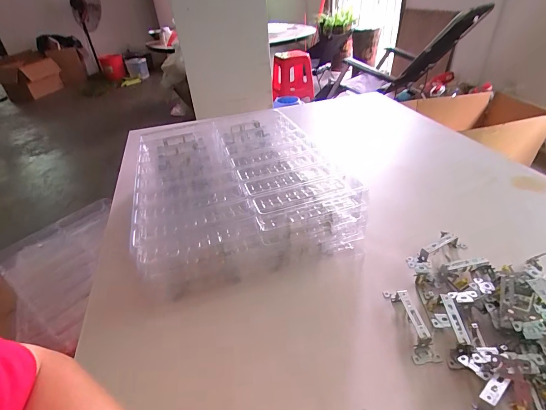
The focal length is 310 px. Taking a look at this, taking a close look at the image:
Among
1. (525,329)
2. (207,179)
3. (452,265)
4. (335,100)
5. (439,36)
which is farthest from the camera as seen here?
(439,36)

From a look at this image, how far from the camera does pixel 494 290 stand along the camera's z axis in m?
0.407

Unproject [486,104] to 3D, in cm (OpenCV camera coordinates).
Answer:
(155.2, -72.6, 226.1)

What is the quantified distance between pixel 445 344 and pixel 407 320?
48 mm

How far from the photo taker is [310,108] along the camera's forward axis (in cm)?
118.0

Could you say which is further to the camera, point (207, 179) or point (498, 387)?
point (207, 179)

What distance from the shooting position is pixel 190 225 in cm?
47.7

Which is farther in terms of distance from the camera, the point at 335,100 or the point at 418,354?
the point at 335,100

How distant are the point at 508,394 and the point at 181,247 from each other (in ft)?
1.298

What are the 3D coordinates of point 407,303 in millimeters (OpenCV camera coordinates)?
(178, 130, 411)

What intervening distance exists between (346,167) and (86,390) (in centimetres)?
118.0

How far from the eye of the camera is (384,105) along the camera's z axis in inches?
48.41

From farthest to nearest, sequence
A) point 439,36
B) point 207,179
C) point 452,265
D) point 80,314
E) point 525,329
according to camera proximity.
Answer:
1. point 439,36
2. point 80,314
3. point 207,179
4. point 452,265
5. point 525,329

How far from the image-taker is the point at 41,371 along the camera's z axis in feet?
1.001

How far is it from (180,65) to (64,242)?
1454mm

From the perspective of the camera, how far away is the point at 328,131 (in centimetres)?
124.9

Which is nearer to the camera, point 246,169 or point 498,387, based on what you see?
point 498,387

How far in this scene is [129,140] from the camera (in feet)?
3.168

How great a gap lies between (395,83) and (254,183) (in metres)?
2.344

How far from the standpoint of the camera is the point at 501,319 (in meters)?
0.366

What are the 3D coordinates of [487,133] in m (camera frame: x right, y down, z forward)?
(1.248, -0.416, 1.814)

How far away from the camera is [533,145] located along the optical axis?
6.269 ft

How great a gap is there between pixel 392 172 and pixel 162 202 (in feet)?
2.644
